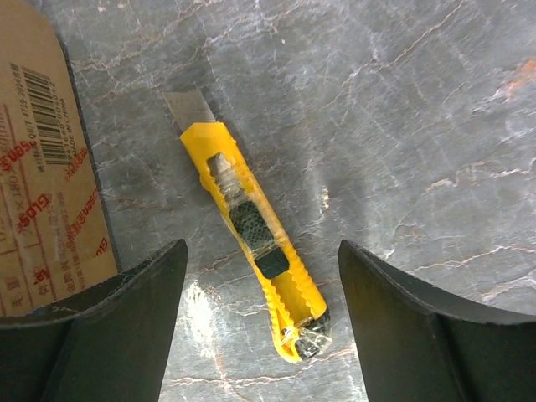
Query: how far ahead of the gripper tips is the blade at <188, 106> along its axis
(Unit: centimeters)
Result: 6.3 cm
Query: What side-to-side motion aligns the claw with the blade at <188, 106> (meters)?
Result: left: 0.037 m
